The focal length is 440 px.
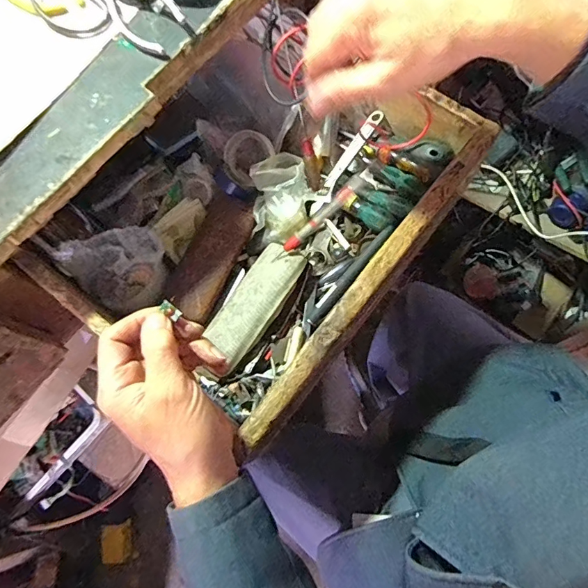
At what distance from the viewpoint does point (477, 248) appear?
910 millimetres

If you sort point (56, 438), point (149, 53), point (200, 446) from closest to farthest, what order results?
1. point (200, 446)
2. point (149, 53)
3. point (56, 438)

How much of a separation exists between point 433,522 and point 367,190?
34.9cm

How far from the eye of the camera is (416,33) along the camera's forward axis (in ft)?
0.931

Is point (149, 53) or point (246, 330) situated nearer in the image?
point (149, 53)

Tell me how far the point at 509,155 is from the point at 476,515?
0.626 metres

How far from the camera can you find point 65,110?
0.364 metres

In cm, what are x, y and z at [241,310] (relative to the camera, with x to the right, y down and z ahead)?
(-5.4, 1.7, 45.7)

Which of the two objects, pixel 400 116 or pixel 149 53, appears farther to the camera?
pixel 400 116

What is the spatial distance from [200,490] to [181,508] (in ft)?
0.059

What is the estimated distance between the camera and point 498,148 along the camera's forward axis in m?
0.724

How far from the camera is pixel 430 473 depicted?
0.456 metres

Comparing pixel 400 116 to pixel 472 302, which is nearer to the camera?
pixel 400 116

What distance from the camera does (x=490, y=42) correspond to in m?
0.281

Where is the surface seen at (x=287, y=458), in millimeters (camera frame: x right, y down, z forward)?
(-8, 201, 538)

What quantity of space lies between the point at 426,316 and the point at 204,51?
1.463ft

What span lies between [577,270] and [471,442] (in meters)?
0.595

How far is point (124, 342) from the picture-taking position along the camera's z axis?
32.0cm

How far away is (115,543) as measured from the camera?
3.198 ft

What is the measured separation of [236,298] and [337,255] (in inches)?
4.86

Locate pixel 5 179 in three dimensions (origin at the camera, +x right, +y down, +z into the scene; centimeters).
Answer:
(-22.3, -8.8, 34.8)

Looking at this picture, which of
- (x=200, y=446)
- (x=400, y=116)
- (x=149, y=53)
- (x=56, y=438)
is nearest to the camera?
(x=200, y=446)

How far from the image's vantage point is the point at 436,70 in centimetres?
29.5
